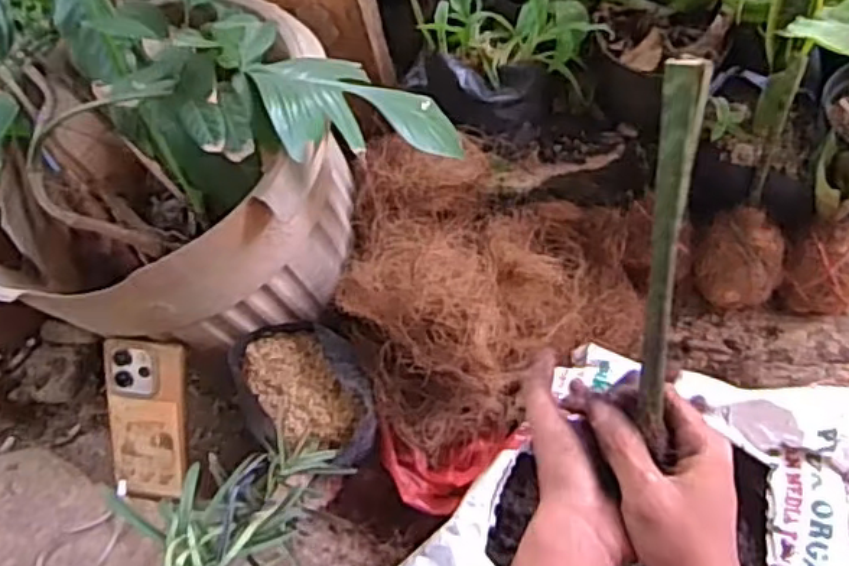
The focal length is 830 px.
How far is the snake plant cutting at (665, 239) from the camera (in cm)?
46.0
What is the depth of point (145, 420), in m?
0.792
